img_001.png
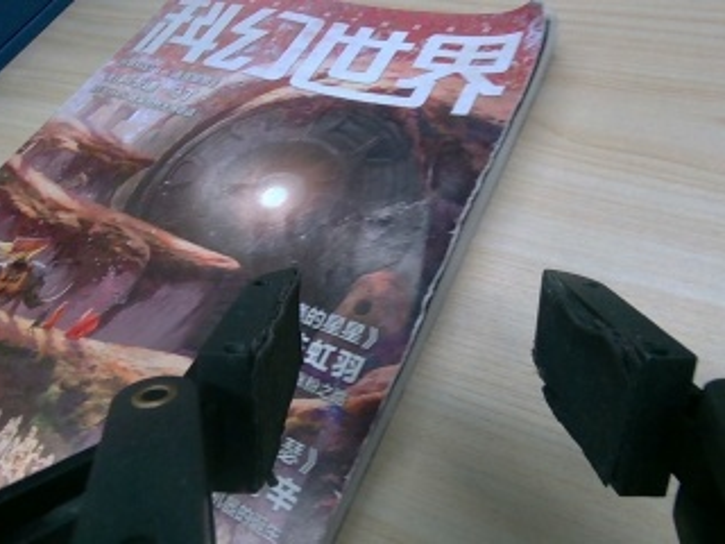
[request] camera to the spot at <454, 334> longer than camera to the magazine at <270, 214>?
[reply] no
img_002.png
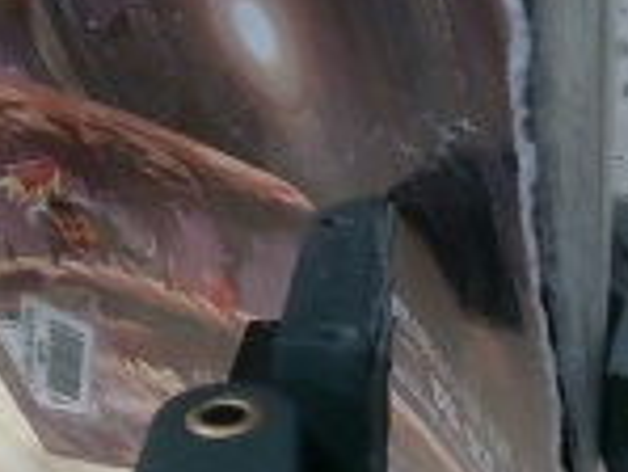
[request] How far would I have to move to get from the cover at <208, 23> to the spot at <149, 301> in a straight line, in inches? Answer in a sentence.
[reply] As the crow flies, the cover at <208, 23> to the spot at <149, 301> is 3.1 in.
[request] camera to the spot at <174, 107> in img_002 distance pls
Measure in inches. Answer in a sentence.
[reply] Along the camera's viewing axis, the spot at <174, 107> in img_002 is 6.0 in out.
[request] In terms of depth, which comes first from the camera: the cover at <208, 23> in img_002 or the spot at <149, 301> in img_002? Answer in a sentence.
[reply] For the cover at <208, 23> in img_002 versus the spot at <149, 301> in img_002, closer to the camera is the cover at <208, 23> in img_002.
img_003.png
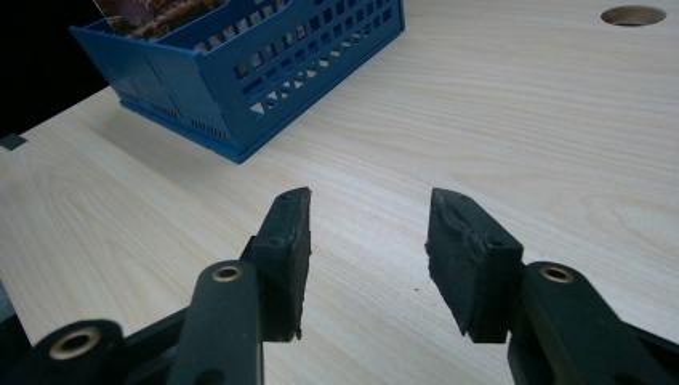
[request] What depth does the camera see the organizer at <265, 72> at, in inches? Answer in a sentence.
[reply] The range from the camera to the organizer at <265, 72> is 11.2 in.
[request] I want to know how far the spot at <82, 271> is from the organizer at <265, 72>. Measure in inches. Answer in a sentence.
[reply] The direct distance between the spot at <82, 271> and the organizer at <265, 72> works out to 7.9 in.
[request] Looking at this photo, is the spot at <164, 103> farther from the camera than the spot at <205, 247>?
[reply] yes
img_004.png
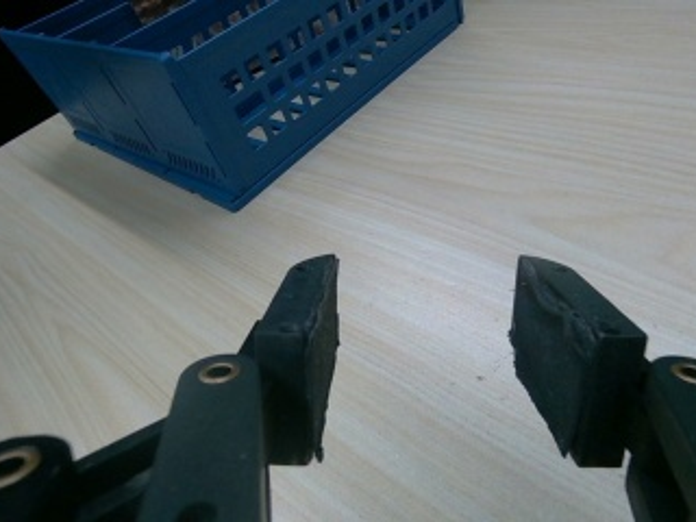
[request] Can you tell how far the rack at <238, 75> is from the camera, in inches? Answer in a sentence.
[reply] The rack at <238, 75> appears at a camera distance of 10.5 in.
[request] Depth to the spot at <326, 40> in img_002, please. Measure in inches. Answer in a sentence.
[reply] The distance between the lens and the spot at <326, 40> in img_002 is 4.6 in.
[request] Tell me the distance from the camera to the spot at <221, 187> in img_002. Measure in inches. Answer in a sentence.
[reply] The spot at <221, 187> in img_002 has a depth from the camera of 6.2 in.
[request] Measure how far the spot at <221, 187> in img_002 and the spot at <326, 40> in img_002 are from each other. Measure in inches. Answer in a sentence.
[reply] Between the spot at <221, 187> in img_002 and the spot at <326, 40> in img_002, the distance is 1.9 in.
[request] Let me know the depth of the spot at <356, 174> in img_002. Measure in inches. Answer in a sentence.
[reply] Measured from the camera, the spot at <356, 174> in img_002 is 5.0 in away.
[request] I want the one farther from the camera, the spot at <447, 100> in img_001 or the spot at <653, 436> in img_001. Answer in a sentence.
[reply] Comparing the spot at <447, 100> in img_001 with the spot at <653, 436> in img_001, the object at greater depth is the spot at <447, 100> in img_001.
